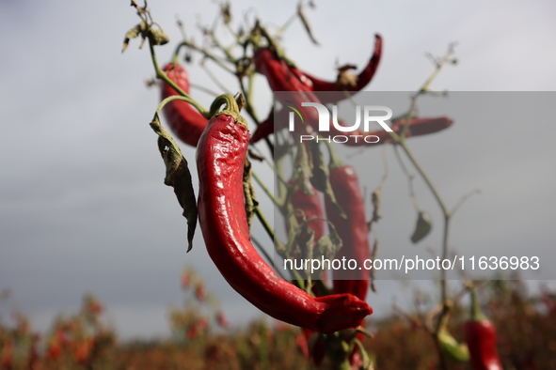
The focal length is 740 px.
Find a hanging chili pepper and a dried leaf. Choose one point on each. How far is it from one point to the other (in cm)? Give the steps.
Hanging chili pepper: pixel (236, 234), depth ≈ 39.0 cm
Dried leaf: pixel (178, 177), depth ≈ 39.8 cm
Gap in the image plane ≈ 4.4 cm
Depth gap = 39.8 - 39.0 = 0.8 cm
Total distance = √(gap in the image plane² + depth gap²) = √(4.4² + 0.8²) = 4.5 cm
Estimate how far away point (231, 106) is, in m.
0.425
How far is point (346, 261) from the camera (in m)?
0.551
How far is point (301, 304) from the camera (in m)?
0.381
